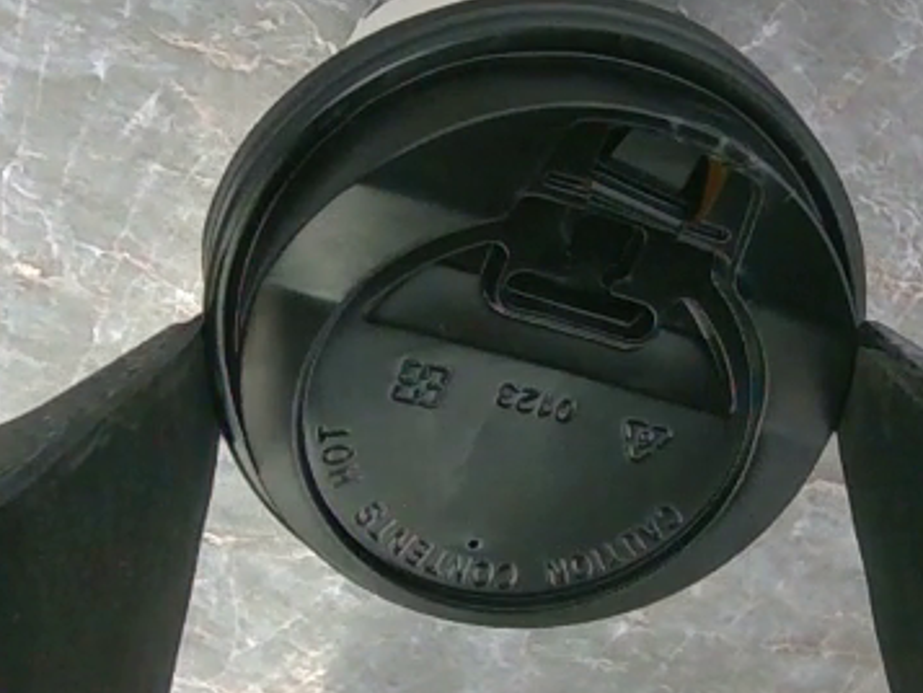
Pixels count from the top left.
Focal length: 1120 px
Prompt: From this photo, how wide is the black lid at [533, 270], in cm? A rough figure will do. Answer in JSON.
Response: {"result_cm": 8}

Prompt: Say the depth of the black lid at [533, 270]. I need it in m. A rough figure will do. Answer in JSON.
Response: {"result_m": 0.13}

